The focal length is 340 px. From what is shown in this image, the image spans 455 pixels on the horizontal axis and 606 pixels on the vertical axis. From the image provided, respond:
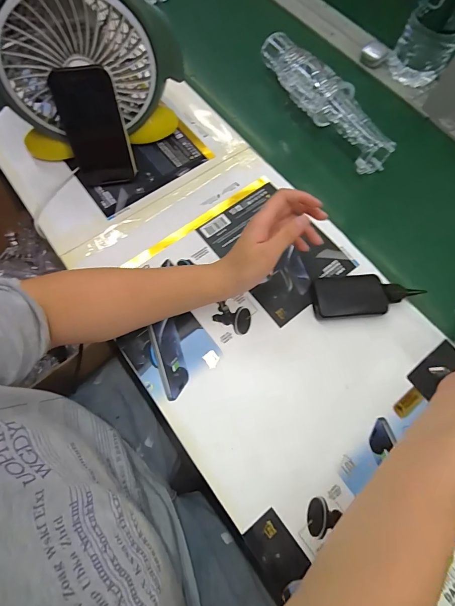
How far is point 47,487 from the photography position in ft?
0.85

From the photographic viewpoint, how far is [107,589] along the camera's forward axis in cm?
25.4

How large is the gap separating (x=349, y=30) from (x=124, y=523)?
862mm

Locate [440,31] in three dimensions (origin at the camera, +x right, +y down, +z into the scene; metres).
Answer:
(0.331, -0.426, 0.510)

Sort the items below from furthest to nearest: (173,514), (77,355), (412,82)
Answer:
(412,82) > (77,355) > (173,514)

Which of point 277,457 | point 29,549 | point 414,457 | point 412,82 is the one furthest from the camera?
point 412,82

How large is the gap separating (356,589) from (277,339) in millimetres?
238

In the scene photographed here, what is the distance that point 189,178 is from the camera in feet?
1.67

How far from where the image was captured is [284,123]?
1.970 ft

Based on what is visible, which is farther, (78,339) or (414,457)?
(78,339)

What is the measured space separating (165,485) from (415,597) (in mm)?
330

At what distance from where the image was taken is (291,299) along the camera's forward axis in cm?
44.8

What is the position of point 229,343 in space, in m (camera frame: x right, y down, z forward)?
(0.001, 0.048, 0.424)

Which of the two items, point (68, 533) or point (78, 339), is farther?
point (78, 339)

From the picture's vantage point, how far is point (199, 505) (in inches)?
21.18

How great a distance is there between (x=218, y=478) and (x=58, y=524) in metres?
0.17

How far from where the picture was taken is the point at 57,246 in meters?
0.46

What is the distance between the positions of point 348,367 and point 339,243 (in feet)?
0.56

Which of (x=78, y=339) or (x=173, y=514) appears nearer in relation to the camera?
(x=78, y=339)

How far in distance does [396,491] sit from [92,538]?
255 mm

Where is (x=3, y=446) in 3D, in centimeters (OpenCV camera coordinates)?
(-17.3, 10.9, 26.3)

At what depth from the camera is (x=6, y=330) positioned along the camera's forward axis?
31.8 centimetres

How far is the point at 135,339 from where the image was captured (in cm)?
41.9
